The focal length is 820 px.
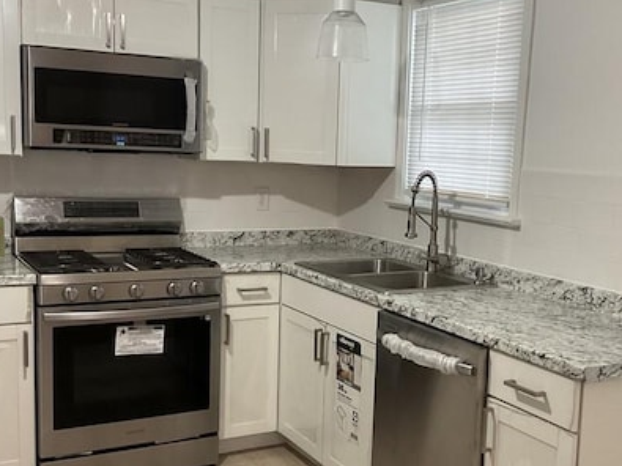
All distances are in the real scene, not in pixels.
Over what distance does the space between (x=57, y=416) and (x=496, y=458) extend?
1.81 m

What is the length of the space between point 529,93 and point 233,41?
1421mm

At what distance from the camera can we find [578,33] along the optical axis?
291cm

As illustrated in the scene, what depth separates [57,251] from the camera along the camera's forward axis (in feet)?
12.4

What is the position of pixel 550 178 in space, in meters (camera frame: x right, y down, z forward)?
(0.89, -0.20, 3.04)

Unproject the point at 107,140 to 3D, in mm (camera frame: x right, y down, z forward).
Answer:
(-860, -389, 3574)

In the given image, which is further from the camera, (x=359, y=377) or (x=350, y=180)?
(x=350, y=180)

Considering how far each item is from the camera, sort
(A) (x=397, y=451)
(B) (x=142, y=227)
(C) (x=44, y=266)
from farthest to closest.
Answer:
(B) (x=142, y=227), (C) (x=44, y=266), (A) (x=397, y=451)

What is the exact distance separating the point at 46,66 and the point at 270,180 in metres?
1.33

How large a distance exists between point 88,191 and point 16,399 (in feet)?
3.57

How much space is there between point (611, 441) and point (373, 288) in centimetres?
114

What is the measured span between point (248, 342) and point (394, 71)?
1.44m

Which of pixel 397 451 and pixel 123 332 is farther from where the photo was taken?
pixel 123 332

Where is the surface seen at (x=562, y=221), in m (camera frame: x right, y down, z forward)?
(0.92, -0.04, 2.98)

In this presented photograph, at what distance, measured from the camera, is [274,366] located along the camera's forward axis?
378 centimetres

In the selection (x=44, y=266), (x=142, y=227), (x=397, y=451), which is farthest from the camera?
(x=142, y=227)

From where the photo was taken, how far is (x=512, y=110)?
328cm

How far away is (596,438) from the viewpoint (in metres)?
2.14

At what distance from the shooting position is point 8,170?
149 inches

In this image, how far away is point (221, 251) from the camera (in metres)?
4.12

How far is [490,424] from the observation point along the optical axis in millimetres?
2418

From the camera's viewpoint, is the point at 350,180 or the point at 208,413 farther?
the point at 350,180

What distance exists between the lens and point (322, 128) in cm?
389
